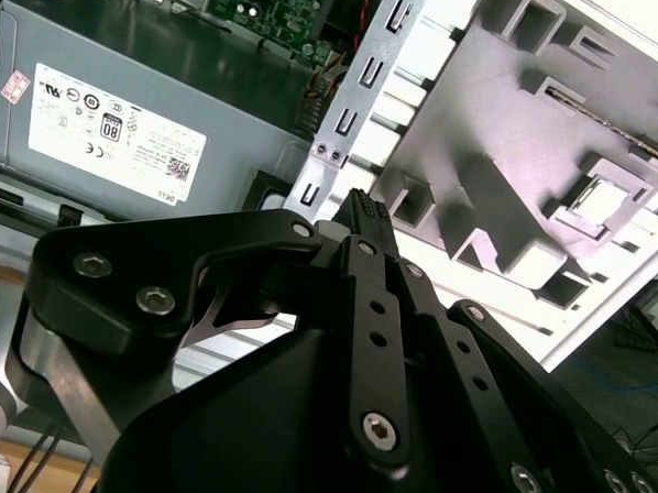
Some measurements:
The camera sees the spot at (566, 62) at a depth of 32 cm.
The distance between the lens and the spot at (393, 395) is 7 cm.
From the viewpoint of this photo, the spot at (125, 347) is 7 cm away.
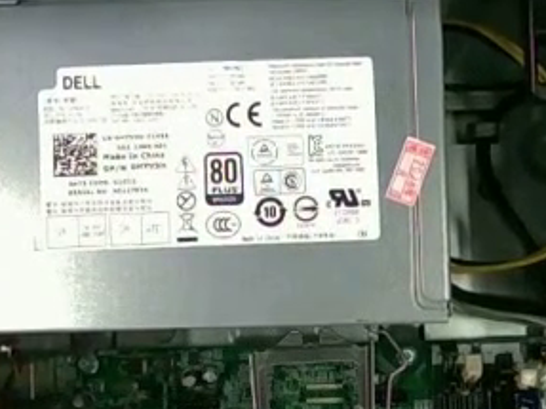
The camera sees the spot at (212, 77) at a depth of 18 cm.
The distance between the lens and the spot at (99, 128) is 18 cm.
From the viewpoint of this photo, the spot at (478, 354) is 29 cm away.
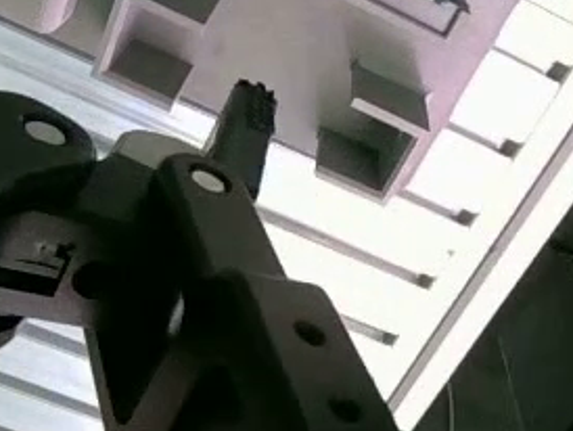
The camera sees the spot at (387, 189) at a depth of 33 cm.
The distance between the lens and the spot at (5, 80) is 38 cm.
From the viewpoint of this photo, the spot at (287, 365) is 8 cm away.
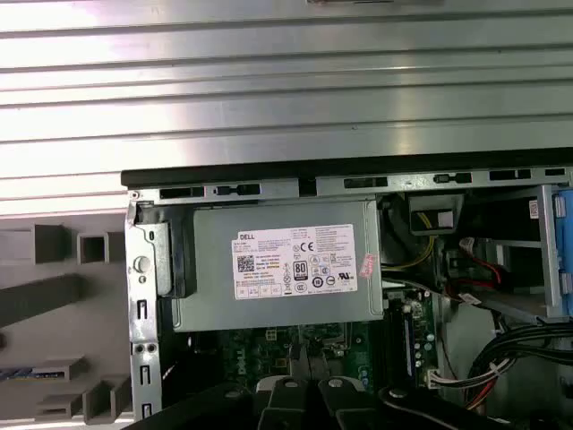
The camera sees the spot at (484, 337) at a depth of 37 cm.
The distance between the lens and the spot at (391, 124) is 39 cm.
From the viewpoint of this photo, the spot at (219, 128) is 39 cm away.
